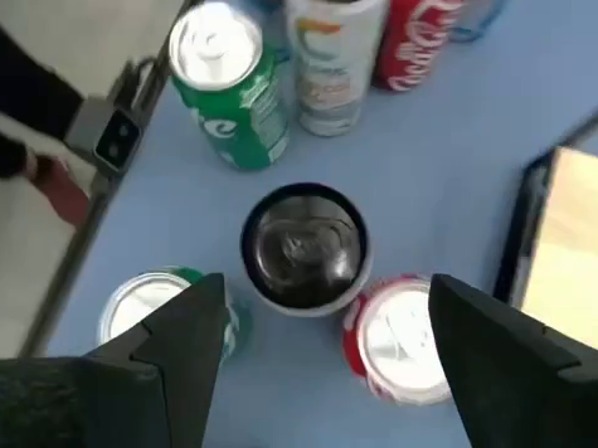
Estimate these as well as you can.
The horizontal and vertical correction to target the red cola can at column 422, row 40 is 7.8 centimetres right and 7.6 centimetres up.
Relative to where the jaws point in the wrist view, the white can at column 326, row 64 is 6.0 centimetres up.
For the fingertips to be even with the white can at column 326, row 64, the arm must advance 16.4 centimetres.
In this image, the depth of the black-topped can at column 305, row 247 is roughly 16.8 centimetres.
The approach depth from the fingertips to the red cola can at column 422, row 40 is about 21.2 centimetres.
